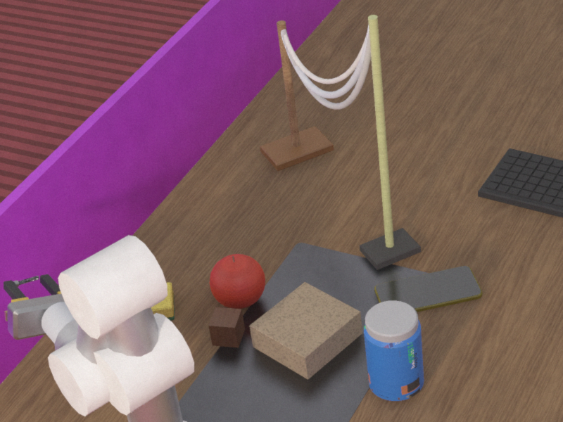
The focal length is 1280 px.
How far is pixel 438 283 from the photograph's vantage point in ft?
6.279

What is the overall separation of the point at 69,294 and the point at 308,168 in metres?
0.763

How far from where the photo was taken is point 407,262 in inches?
77.67

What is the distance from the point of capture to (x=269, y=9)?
2.694m

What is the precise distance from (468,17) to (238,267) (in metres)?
0.912

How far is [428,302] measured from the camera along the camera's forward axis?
1.883 m

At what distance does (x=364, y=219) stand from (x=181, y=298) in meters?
0.329

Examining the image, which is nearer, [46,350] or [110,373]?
[110,373]

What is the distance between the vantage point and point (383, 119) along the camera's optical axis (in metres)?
1.837

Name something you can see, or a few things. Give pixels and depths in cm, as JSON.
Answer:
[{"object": "box", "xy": [306, 330], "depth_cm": 181.3}, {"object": "phone", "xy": [432, 289], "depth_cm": 190.4}]

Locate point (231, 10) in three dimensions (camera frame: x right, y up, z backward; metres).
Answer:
(-0.099, 0.400, -2.548)

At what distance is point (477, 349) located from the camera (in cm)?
180.7

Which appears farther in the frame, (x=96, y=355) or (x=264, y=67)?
(x=264, y=67)

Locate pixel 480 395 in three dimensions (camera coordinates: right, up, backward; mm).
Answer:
(270, -251, -1738)

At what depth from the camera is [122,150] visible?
90.22 inches

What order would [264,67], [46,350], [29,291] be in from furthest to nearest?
[264,67] > [29,291] > [46,350]

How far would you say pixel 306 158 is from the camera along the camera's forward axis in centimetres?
220.9

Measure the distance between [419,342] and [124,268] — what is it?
435 mm
